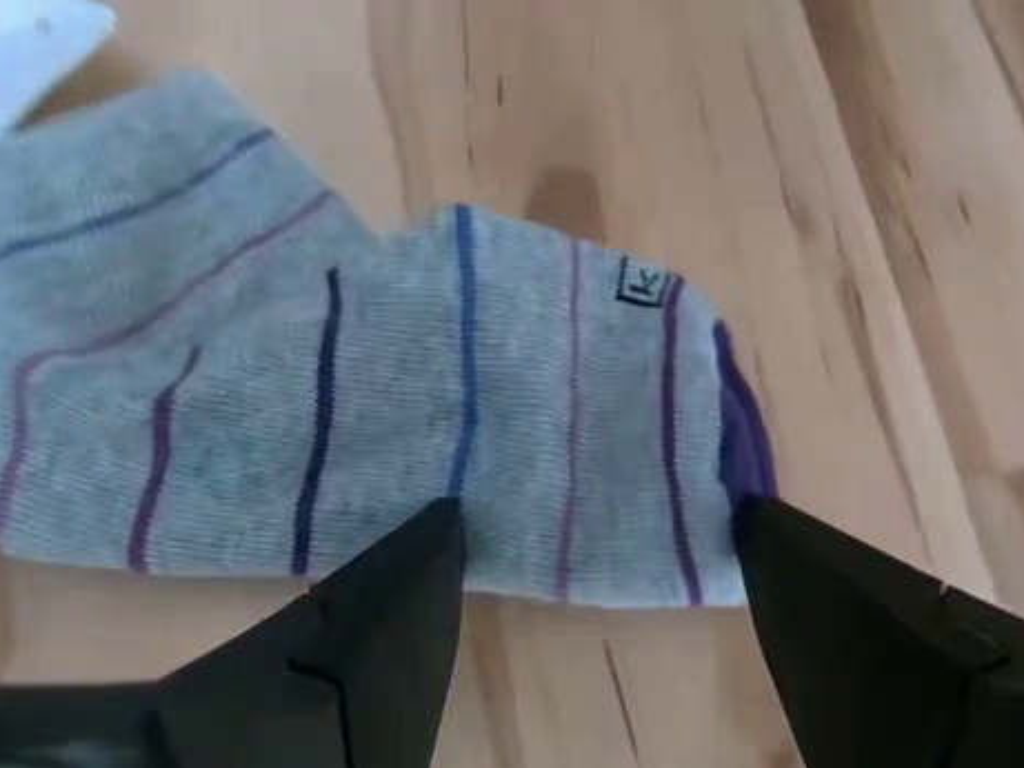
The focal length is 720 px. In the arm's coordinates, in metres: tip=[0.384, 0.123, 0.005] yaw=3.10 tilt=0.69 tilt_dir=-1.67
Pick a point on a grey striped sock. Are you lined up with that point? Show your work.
Grey striped sock: at (332, 433)
Where the gripper would land if it went straight down: (612, 522)
Offset right in the picture ≈ -0.044 m
Offset up in the picture ≈ 0.012 m
Picture right, in the arm's axes = (cos(yaw), sin(yaw)) = (cos(3.10), sin(3.10)) = (-0.999, 0.042)
Picture up, in the arm's axes = (-sin(yaw), cos(yaw)) = (-0.042, -0.999)
Move = offset right × picture right + offset up × picture up = -0.044 × (-0.999, 0.042) + 0.012 × (-0.042, -0.999) = (0.043, -0.014) m
Goal = tip + move = (0.384, 0.123) + (0.043, -0.014) = (0.427, 0.109) m
Length of the move = √(0.043² + (-0.014)²) = 0.045 m
Lined up (within 0.02 m)? 0.045 ≥ 0.02, so no
